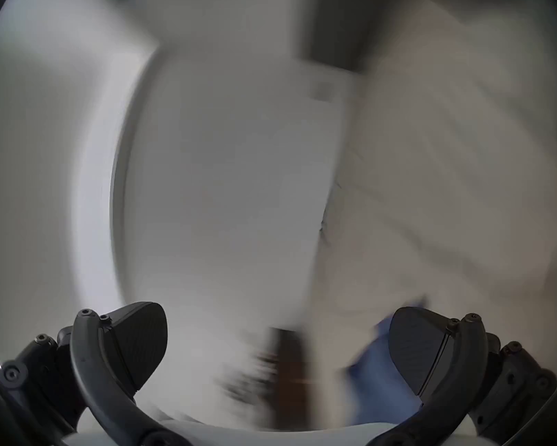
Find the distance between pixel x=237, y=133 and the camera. 4 feet
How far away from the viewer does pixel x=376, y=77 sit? 2 feet
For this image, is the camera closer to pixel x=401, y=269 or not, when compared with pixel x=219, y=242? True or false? true
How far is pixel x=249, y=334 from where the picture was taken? 5 feet
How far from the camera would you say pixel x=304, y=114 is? 4 feet
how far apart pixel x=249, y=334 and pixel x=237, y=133 6 feet
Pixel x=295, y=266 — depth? 5 feet
